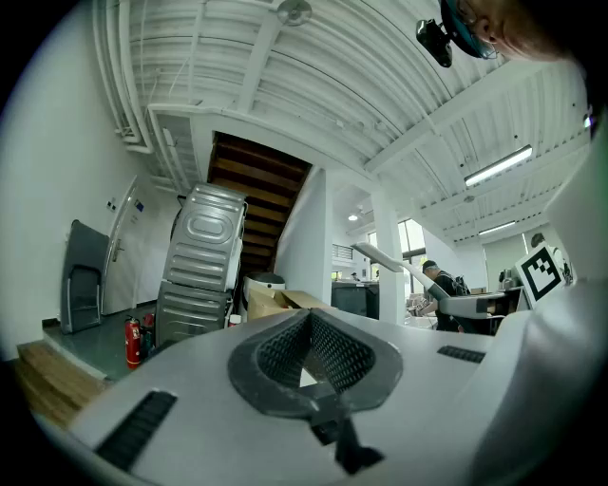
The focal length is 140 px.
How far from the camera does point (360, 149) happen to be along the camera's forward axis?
1.617 metres

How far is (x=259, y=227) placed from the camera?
2.277m

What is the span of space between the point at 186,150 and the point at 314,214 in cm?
211.1

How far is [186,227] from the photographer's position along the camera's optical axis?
887 millimetres

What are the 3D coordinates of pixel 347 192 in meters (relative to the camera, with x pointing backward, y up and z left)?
(-4.282, 1.558, -1.281)

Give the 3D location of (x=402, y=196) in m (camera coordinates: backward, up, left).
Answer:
(-2.322, 0.854, -1.789)

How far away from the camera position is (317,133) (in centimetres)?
142.6

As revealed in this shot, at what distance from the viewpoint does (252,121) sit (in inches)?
42.21

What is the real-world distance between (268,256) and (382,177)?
2.449m

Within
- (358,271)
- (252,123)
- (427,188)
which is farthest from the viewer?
(358,271)

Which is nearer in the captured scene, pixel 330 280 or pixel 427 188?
pixel 330 280

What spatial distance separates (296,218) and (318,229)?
79.9 cm

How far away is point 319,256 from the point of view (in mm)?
1439

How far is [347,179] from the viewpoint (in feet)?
6.052

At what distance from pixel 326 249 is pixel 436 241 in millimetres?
5869

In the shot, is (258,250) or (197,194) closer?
(197,194)

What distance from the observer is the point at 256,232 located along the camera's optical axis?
7.691ft

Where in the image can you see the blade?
(377, 256)
